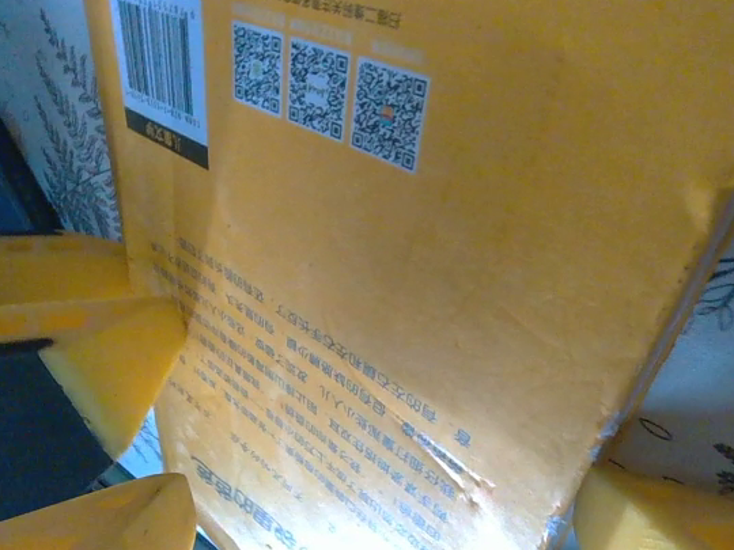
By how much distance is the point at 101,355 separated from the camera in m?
0.123

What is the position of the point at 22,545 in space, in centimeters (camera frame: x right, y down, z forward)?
(-4.6, 3.6, 7.0)

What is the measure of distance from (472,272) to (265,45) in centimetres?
5.2

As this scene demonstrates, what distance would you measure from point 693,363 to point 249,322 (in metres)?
0.091

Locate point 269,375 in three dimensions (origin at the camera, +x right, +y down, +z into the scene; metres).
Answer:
(-0.024, 0.025, 0.129)

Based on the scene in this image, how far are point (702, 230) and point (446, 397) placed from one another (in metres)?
0.050

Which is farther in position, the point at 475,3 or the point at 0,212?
the point at 0,212

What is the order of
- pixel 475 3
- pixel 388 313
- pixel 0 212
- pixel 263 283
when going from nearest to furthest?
pixel 475 3, pixel 388 313, pixel 263 283, pixel 0 212

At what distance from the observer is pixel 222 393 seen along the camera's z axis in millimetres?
149

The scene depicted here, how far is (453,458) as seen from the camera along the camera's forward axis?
99mm

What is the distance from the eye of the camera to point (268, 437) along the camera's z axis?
14.2 cm

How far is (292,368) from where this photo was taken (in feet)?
0.399

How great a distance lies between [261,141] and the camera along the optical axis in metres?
0.102

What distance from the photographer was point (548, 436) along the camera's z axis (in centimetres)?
8.3

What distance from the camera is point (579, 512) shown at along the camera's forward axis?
0.292 feet

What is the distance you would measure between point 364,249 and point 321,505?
0.259 feet

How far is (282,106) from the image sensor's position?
95 millimetres

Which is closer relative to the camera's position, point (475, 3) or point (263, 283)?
point (475, 3)

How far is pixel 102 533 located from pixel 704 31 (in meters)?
0.092

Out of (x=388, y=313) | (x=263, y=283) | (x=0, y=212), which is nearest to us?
(x=388, y=313)

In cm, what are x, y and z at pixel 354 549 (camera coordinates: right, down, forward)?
(-0.3, 7.2, 13.6)

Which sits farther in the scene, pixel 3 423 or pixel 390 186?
pixel 3 423

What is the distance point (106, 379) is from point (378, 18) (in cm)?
9.9
